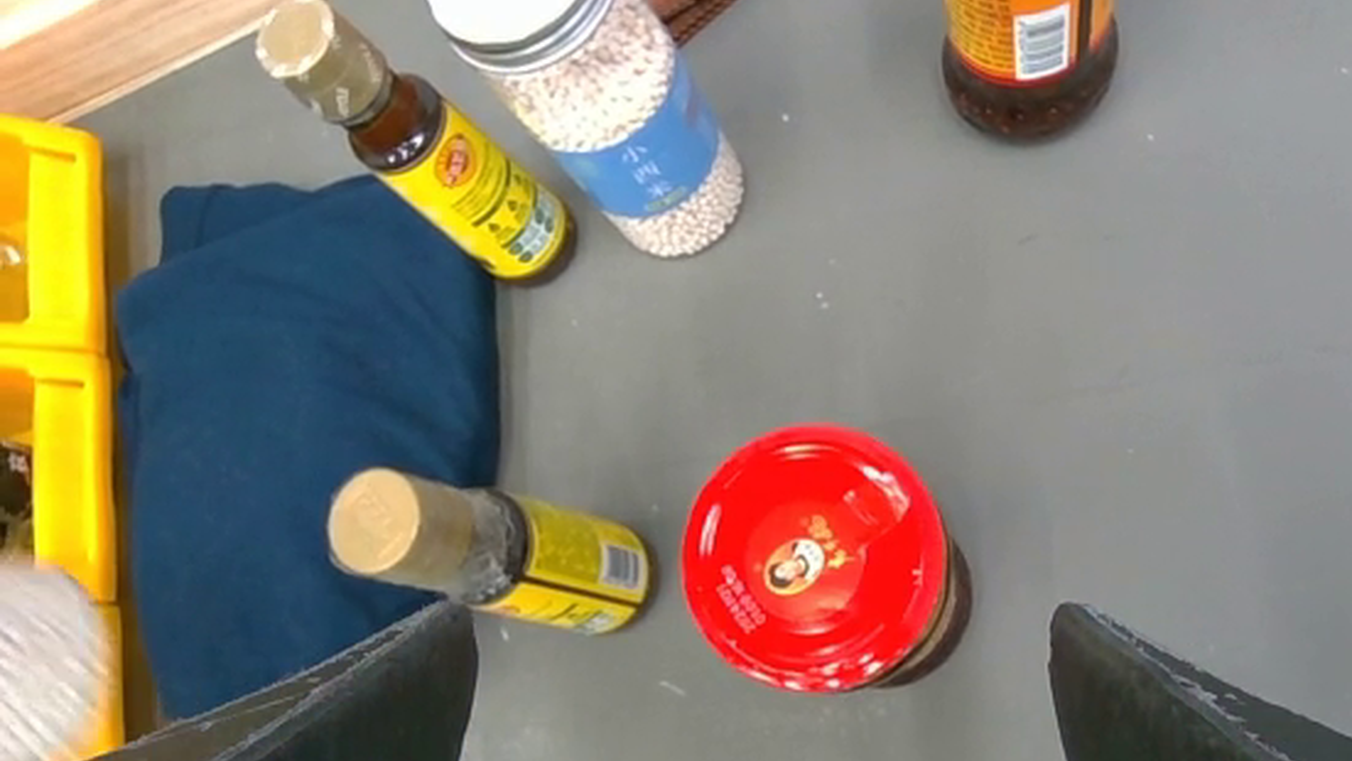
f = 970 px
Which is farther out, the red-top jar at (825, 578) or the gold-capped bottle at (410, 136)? the gold-capped bottle
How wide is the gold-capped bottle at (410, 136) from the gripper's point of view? about 3.4 cm
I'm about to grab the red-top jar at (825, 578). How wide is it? about 6.6 cm
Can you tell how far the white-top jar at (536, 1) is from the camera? about 27.2 cm
